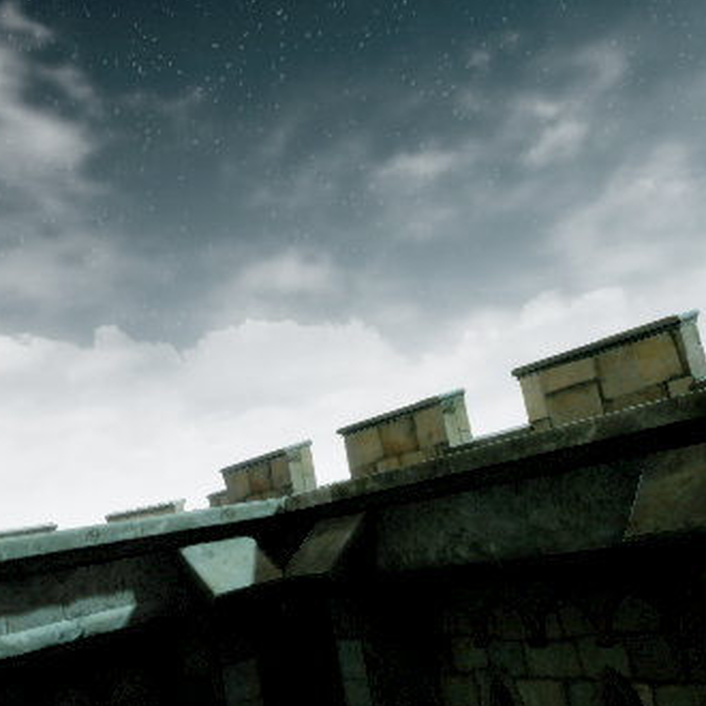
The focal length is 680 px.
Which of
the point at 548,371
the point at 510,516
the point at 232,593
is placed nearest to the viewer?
the point at 510,516

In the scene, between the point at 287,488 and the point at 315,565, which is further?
the point at 287,488

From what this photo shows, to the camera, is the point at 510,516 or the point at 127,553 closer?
the point at 510,516

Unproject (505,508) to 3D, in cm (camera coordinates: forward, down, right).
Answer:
(492, 114, 112)

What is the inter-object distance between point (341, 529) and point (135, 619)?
1782 millimetres

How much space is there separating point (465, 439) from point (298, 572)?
5135 mm

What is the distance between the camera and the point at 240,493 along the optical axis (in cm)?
1415

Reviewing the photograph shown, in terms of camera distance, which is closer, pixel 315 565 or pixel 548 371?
pixel 315 565

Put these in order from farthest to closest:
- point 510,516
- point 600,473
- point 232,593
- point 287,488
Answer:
point 287,488 > point 232,593 > point 510,516 > point 600,473

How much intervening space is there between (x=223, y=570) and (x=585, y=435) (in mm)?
3209

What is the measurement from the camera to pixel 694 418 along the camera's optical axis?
12.5ft

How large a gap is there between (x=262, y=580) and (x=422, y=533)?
1.41 metres

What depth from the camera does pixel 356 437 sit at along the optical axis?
38.1 feet

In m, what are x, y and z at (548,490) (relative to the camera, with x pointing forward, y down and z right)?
(4.66, 0.97, 1.36)

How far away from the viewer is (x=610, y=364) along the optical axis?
8.24 m

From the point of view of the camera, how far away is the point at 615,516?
14.1 feet

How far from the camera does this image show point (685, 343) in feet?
25.1

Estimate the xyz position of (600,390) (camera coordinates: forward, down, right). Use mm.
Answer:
(8338, 493, 3078)

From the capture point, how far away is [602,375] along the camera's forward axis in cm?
832

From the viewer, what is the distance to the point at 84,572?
5440 millimetres

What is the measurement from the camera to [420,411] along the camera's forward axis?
1054 cm

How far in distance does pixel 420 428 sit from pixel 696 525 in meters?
7.22

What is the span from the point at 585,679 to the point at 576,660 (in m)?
0.13
